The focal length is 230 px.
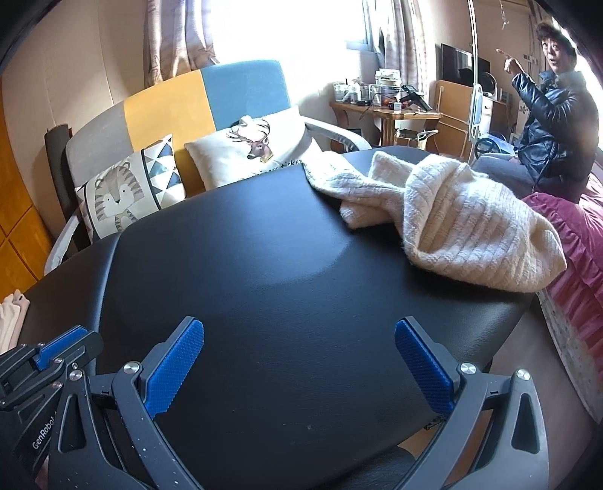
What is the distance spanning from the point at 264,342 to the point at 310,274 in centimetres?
10.7

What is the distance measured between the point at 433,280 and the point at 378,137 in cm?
155.4

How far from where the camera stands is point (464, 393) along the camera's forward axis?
5.0 centimetres

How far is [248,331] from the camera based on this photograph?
25.0 centimetres

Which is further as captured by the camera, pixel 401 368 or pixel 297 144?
pixel 297 144

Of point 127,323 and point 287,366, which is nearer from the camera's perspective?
point 287,366

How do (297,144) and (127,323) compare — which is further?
(297,144)

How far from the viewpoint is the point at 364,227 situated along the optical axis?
0.358m

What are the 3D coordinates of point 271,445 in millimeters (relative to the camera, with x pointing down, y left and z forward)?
(174, 23, 153)

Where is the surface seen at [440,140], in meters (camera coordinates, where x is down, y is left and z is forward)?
(-0.963, -1.257, 1.585)

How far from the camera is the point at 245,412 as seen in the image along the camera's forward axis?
0.590 ft

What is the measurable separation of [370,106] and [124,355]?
1.421 meters

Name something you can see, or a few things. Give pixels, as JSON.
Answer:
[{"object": "pink bedspread", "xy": [573, 241]}, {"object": "dark jacket", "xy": [554, 121]}]

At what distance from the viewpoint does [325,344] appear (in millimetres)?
228

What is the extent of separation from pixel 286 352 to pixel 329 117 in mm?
1465

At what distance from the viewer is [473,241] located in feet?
0.808

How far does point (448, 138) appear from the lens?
151.0 centimetres

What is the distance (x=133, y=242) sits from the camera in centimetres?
41.7
